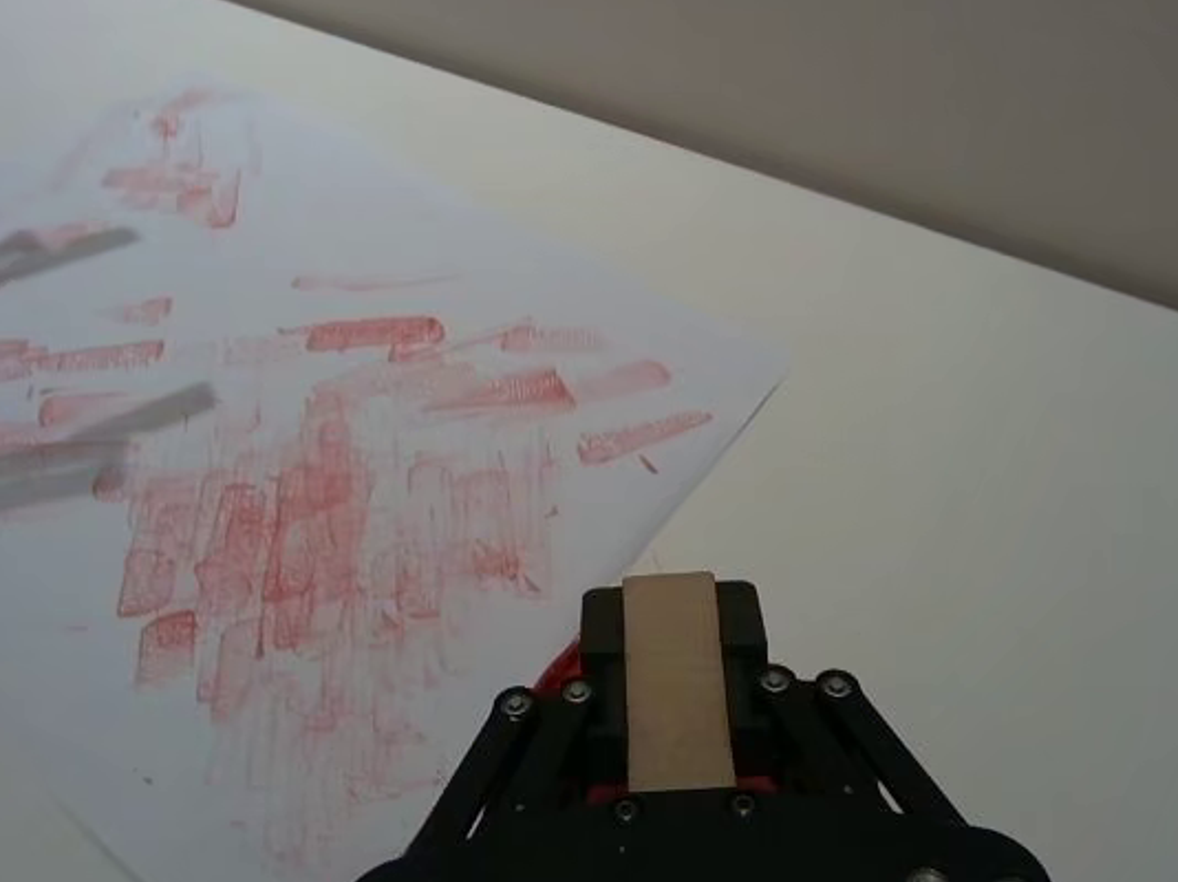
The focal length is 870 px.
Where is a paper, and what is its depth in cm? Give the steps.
Position in the image: (307, 433)
Endpoints: (9, 723), (440, 190)
Size in the image = sqrt((440 - 9)^2 + (723 - 190)^2) = 685 px
True size: about 21.4 cm
Distance from the camera = focal length * true size / size in the image = 870 * 21.4 / 685 = 27.2 cm
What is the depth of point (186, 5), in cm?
41.7
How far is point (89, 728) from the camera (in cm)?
19.9
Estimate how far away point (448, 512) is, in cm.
24.1
